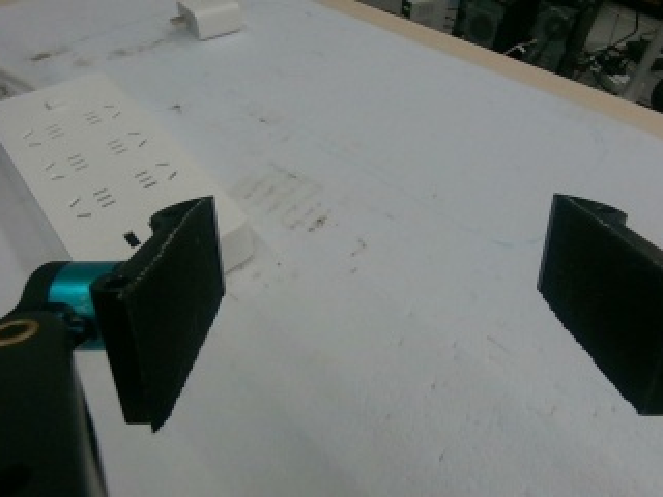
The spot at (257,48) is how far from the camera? The spot at (257,48) sits about 45.0 cm away.
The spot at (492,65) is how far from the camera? The spot at (492,65) sits about 44.7 cm away.
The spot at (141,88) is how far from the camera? The spot at (141,88) sits about 40.0 cm away.
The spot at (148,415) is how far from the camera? The spot at (148,415) sits about 7.8 cm away.
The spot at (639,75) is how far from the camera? The spot at (639,75) sits about 144.9 cm away.
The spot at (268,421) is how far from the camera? The spot at (268,421) sits about 20.8 cm away.
